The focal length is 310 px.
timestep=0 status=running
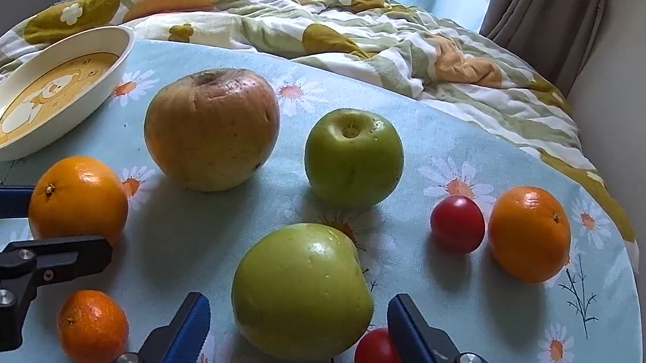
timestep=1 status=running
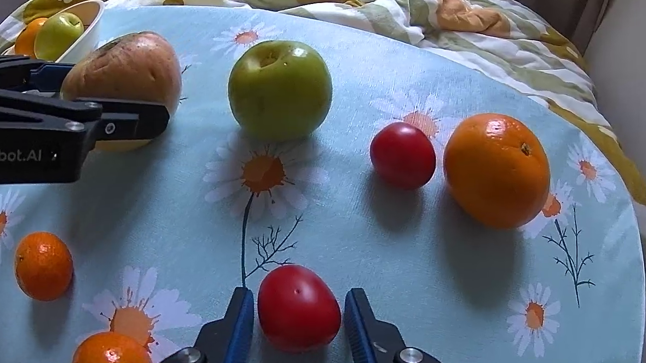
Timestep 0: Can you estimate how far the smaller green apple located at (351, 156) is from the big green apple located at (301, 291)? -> 7.0 cm
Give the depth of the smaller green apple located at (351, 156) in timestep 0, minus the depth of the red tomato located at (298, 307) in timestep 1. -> 3.2 cm
